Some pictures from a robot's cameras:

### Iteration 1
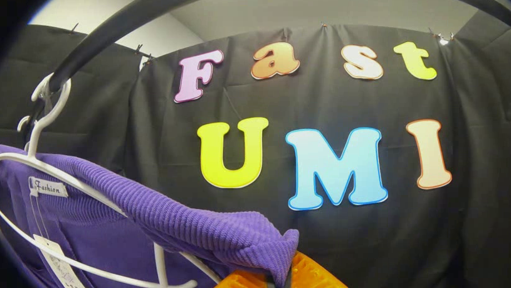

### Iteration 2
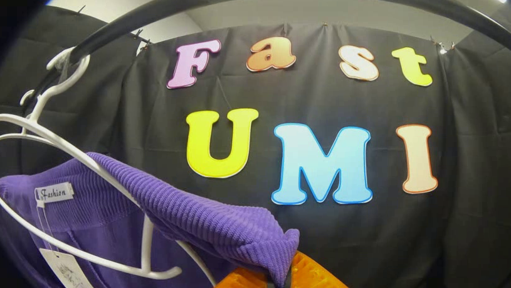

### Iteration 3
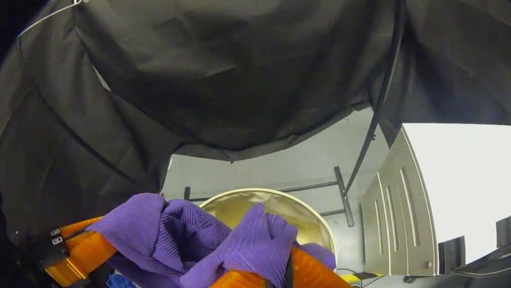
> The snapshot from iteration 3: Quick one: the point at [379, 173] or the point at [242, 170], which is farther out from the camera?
The point at [242, 170].
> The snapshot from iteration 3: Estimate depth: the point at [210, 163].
106.2 cm.
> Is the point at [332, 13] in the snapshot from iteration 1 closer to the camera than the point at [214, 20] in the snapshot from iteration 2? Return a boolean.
True
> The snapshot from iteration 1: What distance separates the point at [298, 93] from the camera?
79.8 cm.
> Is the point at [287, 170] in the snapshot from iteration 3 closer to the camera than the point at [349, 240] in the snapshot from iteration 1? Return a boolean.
False
